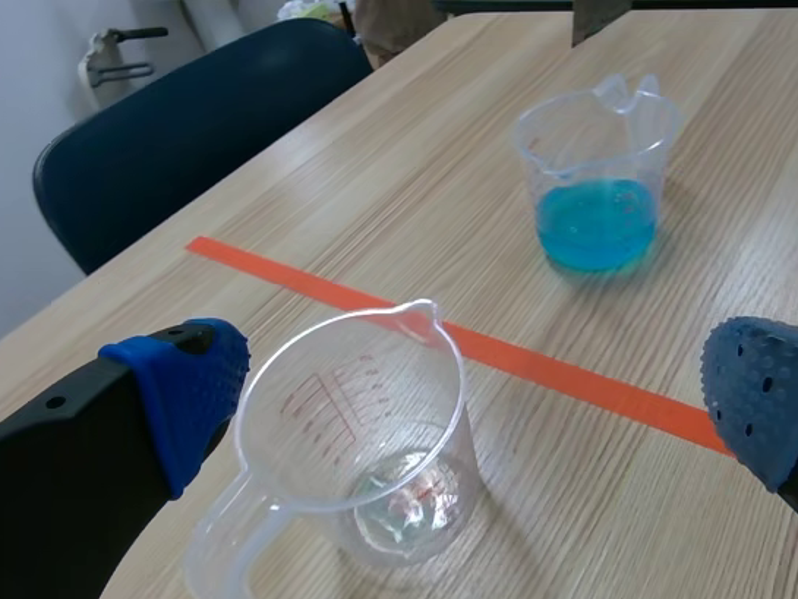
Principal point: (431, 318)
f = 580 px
What are the coordinates, in cm, of the strip in a camera-centered frame with axes x forward, y left, z up?
=> (29.6, -10.0, -4.1)
how far is the blue liquid from the camera along each axis (x forward, y left, z up)? give three numbers in cm.
=> (33.3, -9.7, 5.5)
